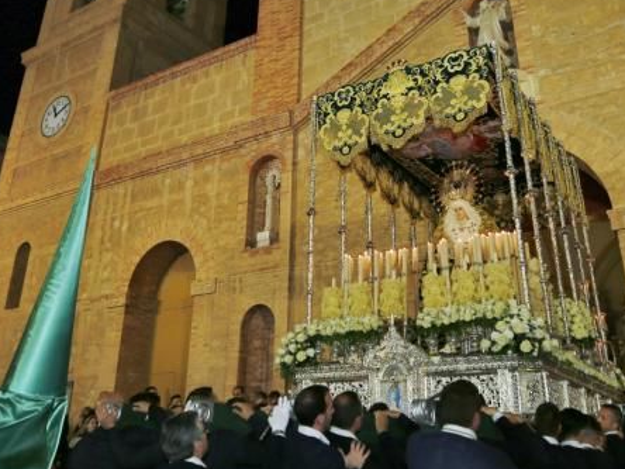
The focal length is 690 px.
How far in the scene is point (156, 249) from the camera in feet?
50.7

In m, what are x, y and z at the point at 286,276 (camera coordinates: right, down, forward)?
(-0.47, 0.74, 12.93)

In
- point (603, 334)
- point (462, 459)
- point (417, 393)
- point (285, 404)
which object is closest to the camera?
point (462, 459)

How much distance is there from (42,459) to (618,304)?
14.2 m

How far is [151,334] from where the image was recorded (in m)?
15.5

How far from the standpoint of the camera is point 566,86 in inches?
436

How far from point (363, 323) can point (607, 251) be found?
8288 mm

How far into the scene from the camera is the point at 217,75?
1593cm

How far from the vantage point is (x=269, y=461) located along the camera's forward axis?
4408 mm

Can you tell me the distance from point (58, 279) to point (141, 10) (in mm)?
17227

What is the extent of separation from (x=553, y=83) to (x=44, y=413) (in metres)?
10.1

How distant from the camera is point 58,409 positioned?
3.17 m

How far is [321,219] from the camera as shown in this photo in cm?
1313

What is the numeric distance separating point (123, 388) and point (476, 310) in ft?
29.1

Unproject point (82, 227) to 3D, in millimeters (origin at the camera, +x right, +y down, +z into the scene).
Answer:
(-1127, -43, 3439)

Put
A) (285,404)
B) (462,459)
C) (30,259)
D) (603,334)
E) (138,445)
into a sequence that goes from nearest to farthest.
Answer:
(462,459)
(138,445)
(285,404)
(603,334)
(30,259)

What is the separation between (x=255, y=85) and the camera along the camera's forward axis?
15.1 metres

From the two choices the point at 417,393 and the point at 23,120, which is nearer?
the point at 417,393

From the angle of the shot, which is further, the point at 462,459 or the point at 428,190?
the point at 428,190

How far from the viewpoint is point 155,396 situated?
739cm

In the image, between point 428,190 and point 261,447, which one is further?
point 428,190

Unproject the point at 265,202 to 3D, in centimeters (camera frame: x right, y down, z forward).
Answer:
(-96, -69, 1429)

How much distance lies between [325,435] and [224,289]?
9.23 m
